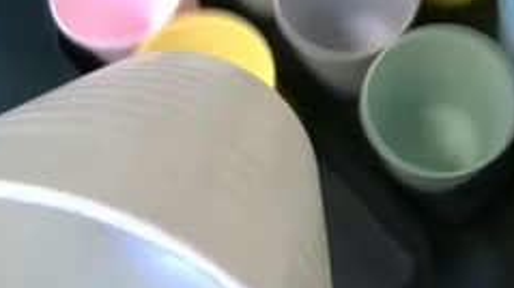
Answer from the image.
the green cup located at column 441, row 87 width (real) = 83 millimeters
